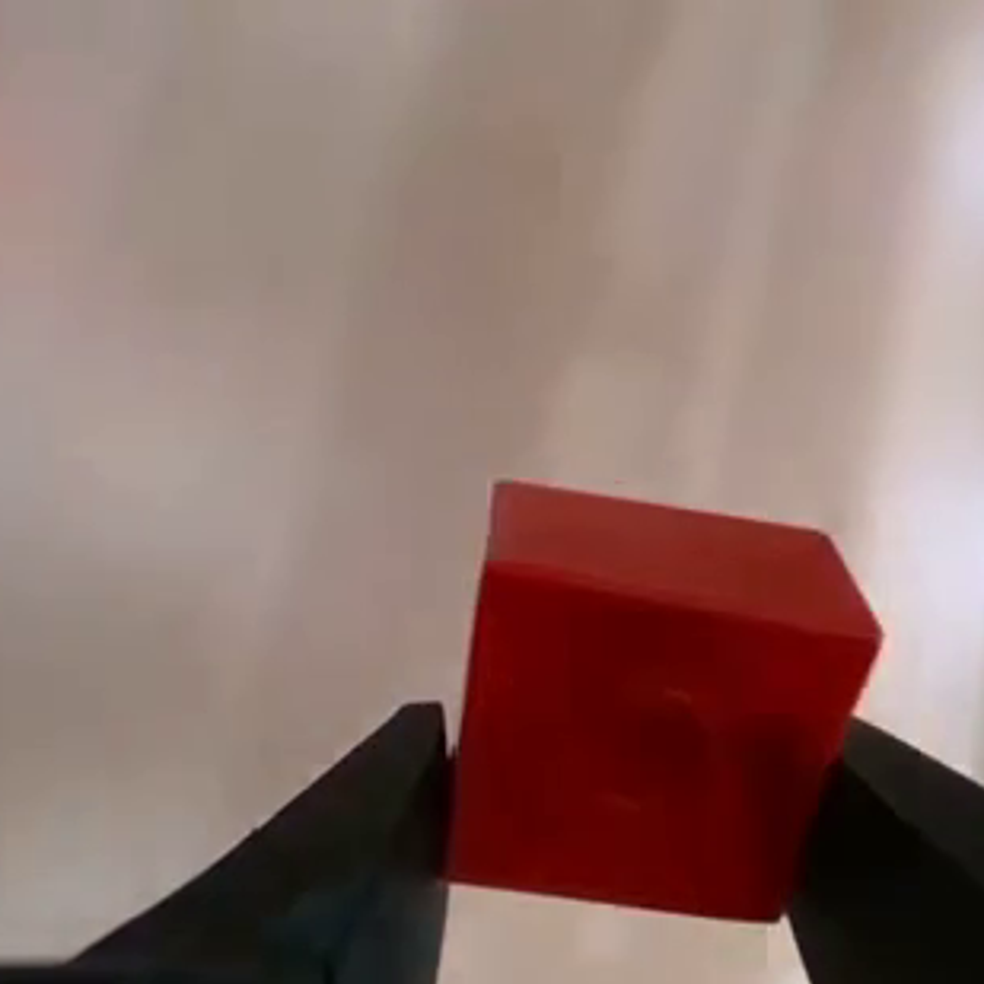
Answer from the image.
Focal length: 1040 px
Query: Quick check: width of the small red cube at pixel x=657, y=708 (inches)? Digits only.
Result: 1.3
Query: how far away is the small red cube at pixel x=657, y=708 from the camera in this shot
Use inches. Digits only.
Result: 3.4
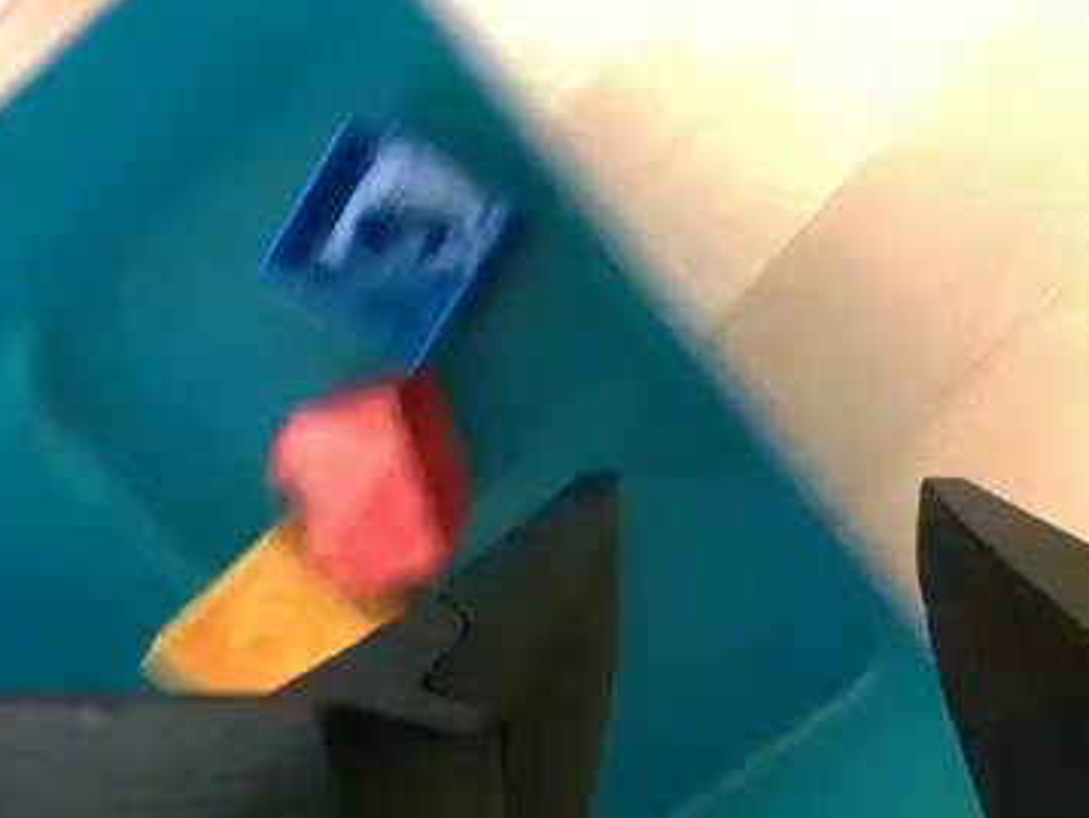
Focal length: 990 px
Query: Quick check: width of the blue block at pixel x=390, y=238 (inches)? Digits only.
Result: 1.3
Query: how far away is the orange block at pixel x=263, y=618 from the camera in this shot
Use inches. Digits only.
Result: 7.1
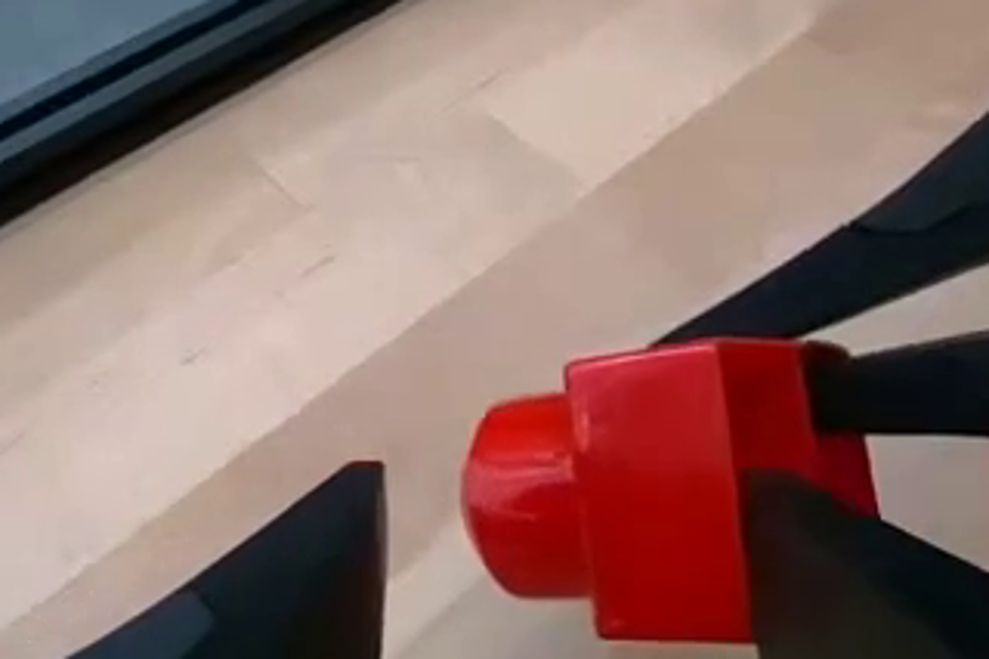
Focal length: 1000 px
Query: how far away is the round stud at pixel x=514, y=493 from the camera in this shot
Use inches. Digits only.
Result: 4.8
